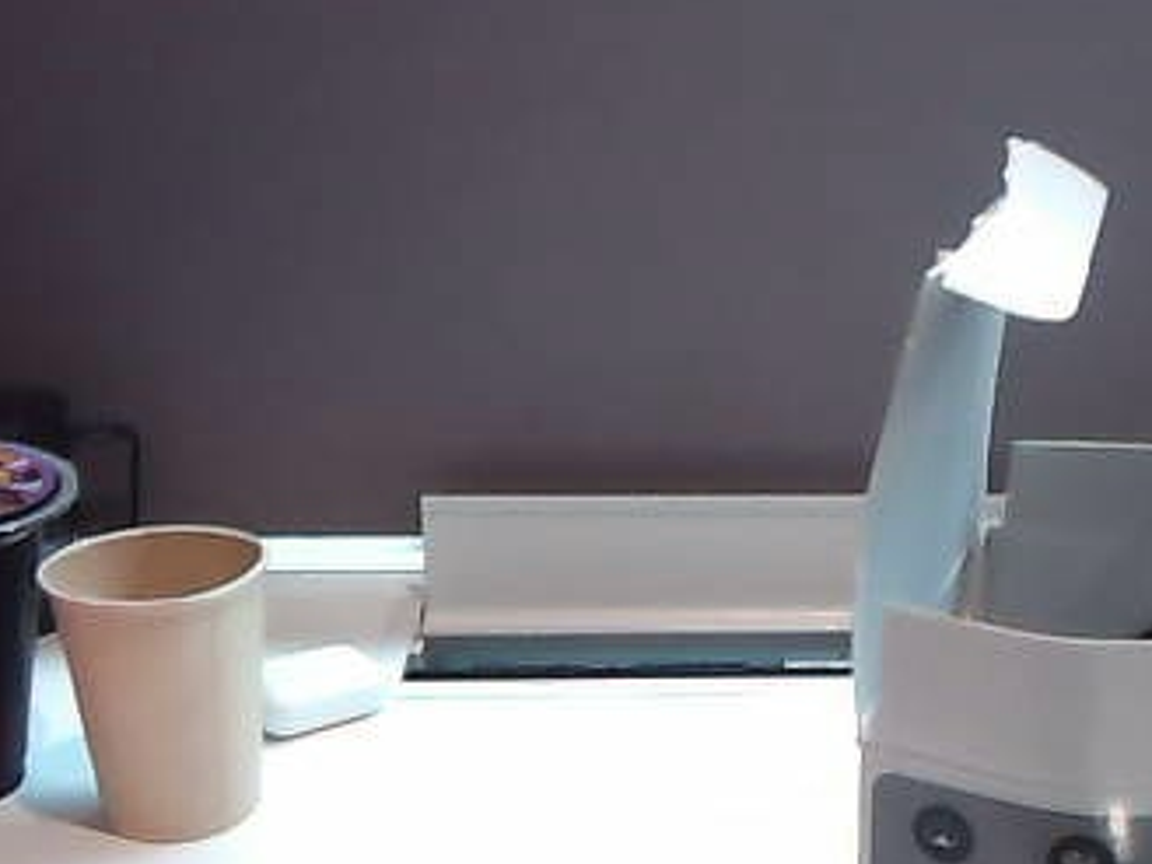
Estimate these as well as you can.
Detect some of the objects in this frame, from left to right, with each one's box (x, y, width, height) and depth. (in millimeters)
- brown paper cup: [39, 525, 224, 318], 515 mm
- small white case: [263, 644, 129, 94], 642 mm

